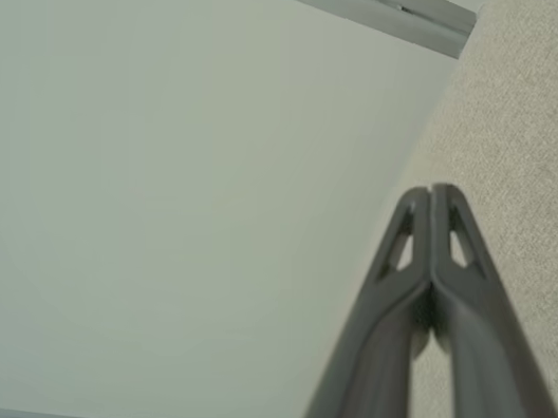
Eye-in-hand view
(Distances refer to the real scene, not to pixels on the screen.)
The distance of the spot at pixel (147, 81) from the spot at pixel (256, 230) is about twenty-nine centimetres.
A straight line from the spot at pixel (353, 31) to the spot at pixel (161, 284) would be fifty-two centimetres long.
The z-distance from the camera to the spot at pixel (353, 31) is seventy centimetres.
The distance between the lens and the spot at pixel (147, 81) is seventy-four centimetres.
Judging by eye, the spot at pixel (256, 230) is eighty-nine centimetres from the camera.
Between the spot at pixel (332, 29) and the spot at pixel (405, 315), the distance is sixty-nine centimetres.
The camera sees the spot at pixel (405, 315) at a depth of seven centimetres.
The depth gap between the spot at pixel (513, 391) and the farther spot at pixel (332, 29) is sixty-five centimetres.
